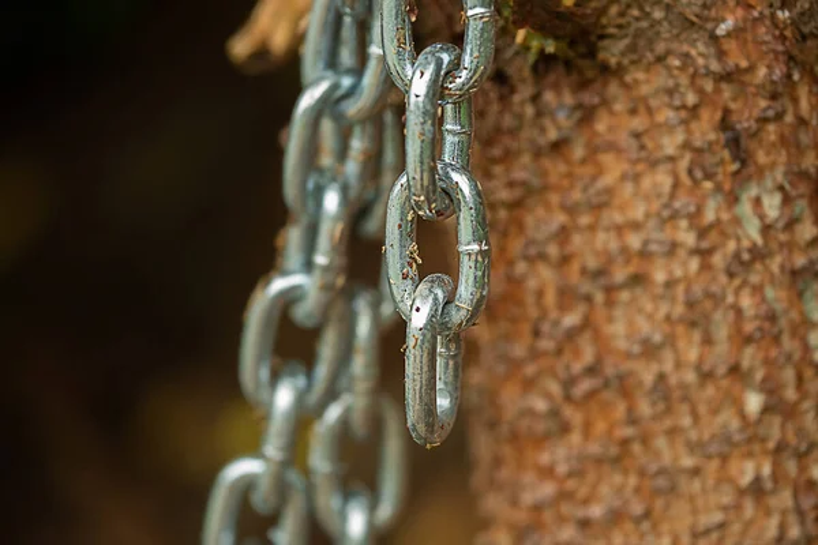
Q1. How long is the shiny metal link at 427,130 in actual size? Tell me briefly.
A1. close to 1.5 in

